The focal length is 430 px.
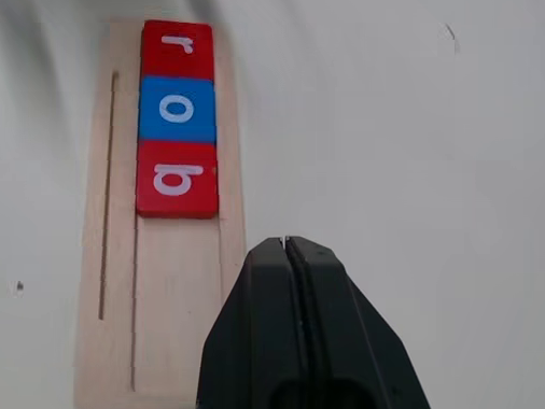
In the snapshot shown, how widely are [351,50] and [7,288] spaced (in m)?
0.191

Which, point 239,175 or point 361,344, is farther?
point 239,175

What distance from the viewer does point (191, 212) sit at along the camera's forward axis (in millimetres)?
172

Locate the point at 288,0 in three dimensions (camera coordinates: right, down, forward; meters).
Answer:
(0.008, -0.106, 0.222)

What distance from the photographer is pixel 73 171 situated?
168mm

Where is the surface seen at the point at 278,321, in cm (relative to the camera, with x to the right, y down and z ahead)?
(0.1, 1.8, 6.7)

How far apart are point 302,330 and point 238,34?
17.5 centimetres

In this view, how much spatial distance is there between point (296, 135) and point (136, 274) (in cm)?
9.3

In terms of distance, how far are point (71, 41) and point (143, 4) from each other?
0.040m

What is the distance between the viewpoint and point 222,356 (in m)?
0.065

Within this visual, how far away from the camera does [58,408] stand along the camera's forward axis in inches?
5.55

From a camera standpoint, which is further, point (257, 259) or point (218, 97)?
point (218, 97)

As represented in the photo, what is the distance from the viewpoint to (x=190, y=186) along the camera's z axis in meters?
0.175

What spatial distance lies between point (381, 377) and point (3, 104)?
18.2 centimetres

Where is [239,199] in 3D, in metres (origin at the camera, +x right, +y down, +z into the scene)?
(-0.014, -0.002, 0.178)

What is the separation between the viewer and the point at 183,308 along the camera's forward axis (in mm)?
160

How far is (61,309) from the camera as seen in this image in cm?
15.2

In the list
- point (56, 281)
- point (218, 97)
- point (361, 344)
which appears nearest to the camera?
point (361, 344)

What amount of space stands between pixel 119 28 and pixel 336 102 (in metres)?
0.108

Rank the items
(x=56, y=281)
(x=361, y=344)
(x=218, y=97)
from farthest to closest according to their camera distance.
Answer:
(x=218, y=97) → (x=56, y=281) → (x=361, y=344)

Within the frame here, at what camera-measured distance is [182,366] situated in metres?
0.153

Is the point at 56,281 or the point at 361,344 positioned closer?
the point at 361,344

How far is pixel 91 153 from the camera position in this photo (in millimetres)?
172
